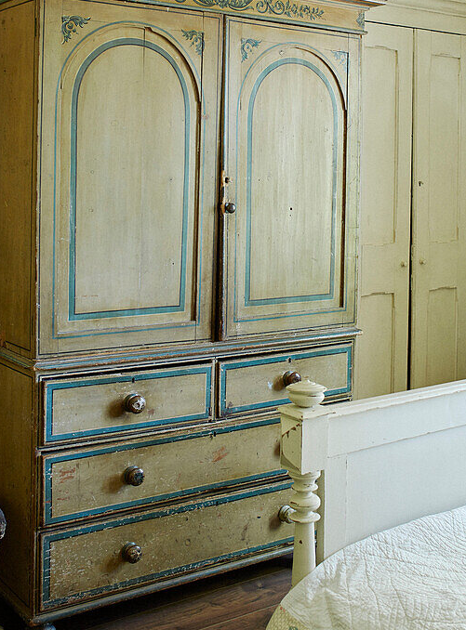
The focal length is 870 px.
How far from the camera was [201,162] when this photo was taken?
8.93 ft

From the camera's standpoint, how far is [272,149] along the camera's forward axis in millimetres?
2872

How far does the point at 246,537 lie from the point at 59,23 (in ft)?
5.65

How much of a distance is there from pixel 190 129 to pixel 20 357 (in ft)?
2.83

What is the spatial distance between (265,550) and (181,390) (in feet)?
2.19

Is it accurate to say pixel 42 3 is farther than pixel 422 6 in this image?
No

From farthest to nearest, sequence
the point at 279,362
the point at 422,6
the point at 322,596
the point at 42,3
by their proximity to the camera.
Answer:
1. the point at 422,6
2. the point at 279,362
3. the point at 42,3
4. the point at 322,596

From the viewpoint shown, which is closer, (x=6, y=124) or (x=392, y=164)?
(x=6, y=124)

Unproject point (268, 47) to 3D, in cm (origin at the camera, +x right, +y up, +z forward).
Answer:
(12, 87, 281)

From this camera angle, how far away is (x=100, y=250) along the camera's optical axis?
8.39 feet

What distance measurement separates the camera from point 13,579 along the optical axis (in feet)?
8.73

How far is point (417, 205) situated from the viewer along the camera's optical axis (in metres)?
3.82

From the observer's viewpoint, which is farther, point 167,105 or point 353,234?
point 353,234

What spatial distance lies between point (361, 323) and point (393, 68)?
3.61ft

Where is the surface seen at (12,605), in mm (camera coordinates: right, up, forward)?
(-658, -866, 2648)

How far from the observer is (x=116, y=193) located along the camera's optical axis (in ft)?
8.43

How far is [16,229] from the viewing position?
2551 millimetres

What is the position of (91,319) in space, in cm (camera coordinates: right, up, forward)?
(-41, -1, 256)

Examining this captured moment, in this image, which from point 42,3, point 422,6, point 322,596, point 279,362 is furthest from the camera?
point 422,6

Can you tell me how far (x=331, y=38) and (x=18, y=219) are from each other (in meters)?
1.25

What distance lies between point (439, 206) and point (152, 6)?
6.04 feet

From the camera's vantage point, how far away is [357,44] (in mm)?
3038

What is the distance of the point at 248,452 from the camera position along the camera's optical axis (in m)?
2.92
